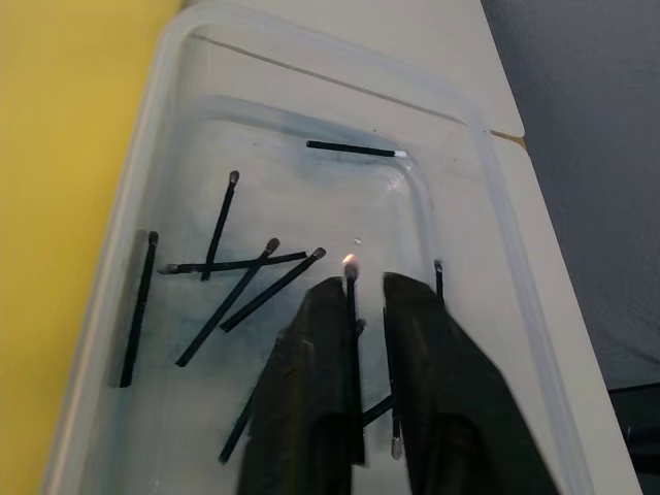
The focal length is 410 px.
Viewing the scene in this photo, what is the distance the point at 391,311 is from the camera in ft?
0.26

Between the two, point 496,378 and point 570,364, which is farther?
point 570,364

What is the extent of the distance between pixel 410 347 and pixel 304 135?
5.88 inches

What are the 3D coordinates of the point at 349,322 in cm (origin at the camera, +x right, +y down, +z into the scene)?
(0.4, 1.5, 7.9)

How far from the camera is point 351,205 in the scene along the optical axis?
189mm

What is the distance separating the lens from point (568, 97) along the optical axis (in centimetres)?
38.1

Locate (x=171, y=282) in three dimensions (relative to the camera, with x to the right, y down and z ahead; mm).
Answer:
(-55, 13, 139)

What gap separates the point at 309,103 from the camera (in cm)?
21.5

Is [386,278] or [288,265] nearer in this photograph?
[386,278]

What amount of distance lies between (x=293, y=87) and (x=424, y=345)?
0.602 feet

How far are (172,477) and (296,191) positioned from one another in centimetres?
11.5

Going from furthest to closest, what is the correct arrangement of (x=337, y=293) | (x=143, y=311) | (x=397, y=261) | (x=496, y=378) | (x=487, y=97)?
(x=487, y=97) → (x=397, y=261) → (x=143, y=311) → (x=337, y=293) → (x=496, y=378)

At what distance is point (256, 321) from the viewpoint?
0.484 feet

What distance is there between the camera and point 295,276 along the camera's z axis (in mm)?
161

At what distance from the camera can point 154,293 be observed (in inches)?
5.25

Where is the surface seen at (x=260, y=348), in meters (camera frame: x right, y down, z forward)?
(-0.025, 0.037, 0.144)

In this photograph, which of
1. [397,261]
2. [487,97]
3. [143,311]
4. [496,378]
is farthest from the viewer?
[487,97]

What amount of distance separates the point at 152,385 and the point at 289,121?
0.13m

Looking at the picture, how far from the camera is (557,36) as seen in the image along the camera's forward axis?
1.237ft

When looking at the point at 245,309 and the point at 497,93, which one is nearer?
the point at 245,309

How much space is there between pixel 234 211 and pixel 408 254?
83mm

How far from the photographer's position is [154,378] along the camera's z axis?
123 mm

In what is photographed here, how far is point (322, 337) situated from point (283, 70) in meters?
0.19
